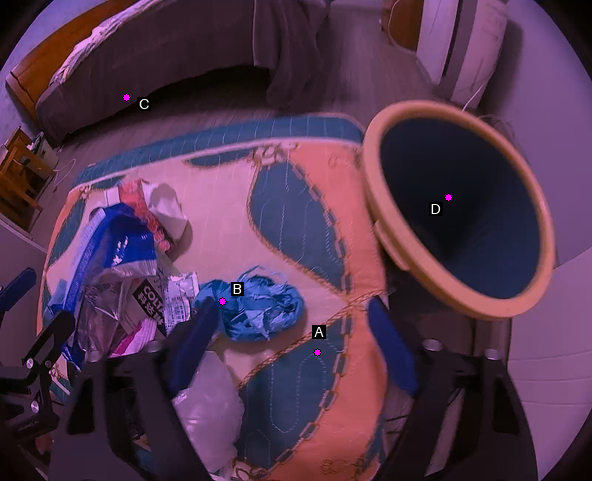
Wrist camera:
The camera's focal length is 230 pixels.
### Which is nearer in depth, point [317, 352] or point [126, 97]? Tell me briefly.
The closer one is point [317, 352].

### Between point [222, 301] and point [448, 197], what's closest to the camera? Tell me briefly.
Point [222, 301] is nearer the lens.

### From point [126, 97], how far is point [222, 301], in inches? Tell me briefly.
approx 43.7 in

